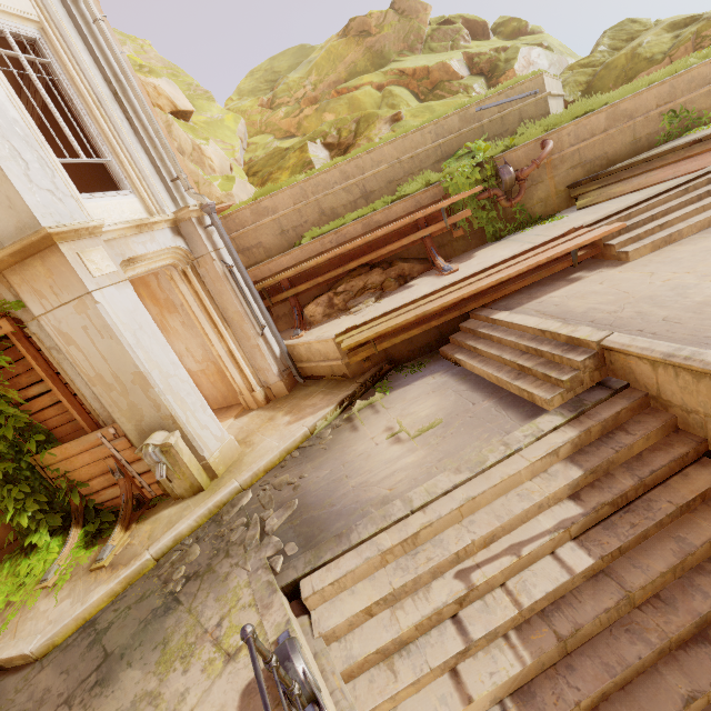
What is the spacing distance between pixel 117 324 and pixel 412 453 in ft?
15.9

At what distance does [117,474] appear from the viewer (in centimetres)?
623

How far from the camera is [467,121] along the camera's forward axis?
10.2 meters

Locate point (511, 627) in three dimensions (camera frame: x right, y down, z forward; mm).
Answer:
(1497, 2606, 3410)

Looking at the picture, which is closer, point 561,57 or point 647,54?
point 647,54

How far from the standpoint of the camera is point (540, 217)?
31.2 feet

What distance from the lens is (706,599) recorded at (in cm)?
320

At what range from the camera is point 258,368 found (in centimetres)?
842

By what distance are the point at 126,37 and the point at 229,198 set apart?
1342 cm

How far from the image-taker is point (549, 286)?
23.2 ft

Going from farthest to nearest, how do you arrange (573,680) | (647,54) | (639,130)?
(647,54) > (639,130) > (573,680)

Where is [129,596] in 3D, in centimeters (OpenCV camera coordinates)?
(-306, 325, 481)

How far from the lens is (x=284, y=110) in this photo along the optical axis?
18781 mm

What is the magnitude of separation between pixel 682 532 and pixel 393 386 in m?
4.57

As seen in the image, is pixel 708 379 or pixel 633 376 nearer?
pixel 708 379

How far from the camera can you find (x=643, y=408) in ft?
14.5

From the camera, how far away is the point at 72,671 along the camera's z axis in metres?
4.07

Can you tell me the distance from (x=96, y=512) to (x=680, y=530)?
8.69 meters

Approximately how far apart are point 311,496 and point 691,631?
4.16m

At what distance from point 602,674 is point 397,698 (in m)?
1.79

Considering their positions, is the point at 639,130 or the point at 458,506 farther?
the point at 639,130

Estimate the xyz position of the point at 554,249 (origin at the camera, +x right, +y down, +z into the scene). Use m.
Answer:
(3.87, -2.06, 6.90)

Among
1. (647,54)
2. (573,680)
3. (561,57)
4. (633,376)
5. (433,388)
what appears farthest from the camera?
(561,57)
